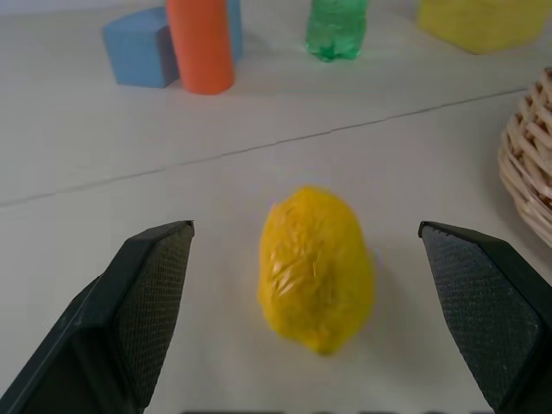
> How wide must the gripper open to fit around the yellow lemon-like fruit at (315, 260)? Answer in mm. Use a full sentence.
The real-world width of the yellow lemon-like fruit at (315, 260) is close to 47 mm.
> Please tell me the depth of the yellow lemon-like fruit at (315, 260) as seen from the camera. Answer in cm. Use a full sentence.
The camera is separated from the yellow lemon-like fruit at (315, 260) by 13.0 cm.
